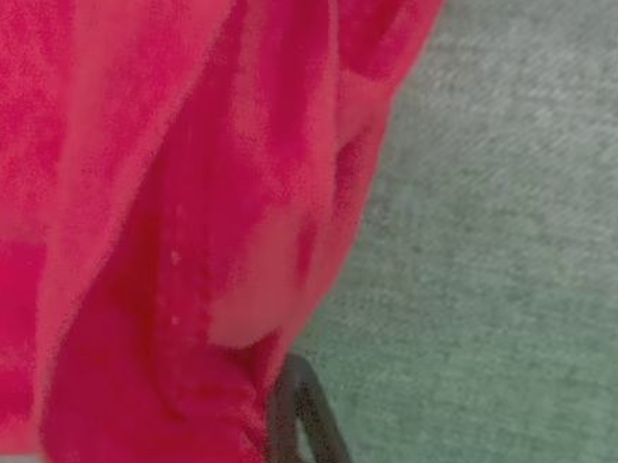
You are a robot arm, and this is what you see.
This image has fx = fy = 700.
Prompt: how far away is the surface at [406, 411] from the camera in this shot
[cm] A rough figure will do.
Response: about 11 cm

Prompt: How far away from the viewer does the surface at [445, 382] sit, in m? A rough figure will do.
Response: about 0.11 m

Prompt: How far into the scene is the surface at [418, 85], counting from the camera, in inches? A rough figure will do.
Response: about 4 in

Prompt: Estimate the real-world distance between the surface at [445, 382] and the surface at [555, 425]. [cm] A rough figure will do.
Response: about 2 cm

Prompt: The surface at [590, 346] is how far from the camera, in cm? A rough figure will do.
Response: about 11 cm

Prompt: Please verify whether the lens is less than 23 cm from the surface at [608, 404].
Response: yes

